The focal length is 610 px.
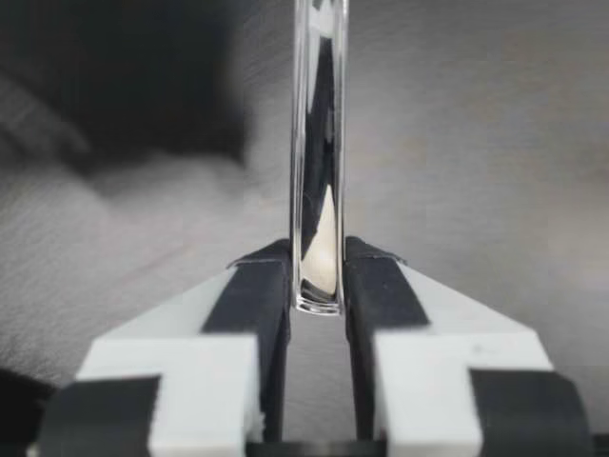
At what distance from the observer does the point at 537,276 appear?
268 millimetres

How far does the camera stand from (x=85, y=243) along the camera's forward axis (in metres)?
0.195

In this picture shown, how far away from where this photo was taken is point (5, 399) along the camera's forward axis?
20.8 cm

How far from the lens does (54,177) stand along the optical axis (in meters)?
0.185

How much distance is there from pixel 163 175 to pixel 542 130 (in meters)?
0.147

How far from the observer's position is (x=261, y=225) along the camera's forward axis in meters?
0.214

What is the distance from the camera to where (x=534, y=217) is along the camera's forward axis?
0.255 meters

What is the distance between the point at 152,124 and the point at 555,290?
19.0 cm

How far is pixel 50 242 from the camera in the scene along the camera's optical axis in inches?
7.54

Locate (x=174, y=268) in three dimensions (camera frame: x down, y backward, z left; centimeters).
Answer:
(1.5, -20.9, 5.1)

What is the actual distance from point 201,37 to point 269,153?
0.043 metres

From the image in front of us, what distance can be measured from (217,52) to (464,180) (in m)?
0.106

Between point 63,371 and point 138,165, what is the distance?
0.079 metres

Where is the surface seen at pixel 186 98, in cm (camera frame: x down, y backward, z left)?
(-4.0, -19.0, 4.3)

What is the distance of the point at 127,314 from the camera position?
0.210 m

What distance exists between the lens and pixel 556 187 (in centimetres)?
25.3

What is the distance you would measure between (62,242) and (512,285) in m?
0.182

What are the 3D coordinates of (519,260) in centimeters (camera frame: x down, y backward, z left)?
(1.5, -26.1, -8.4)
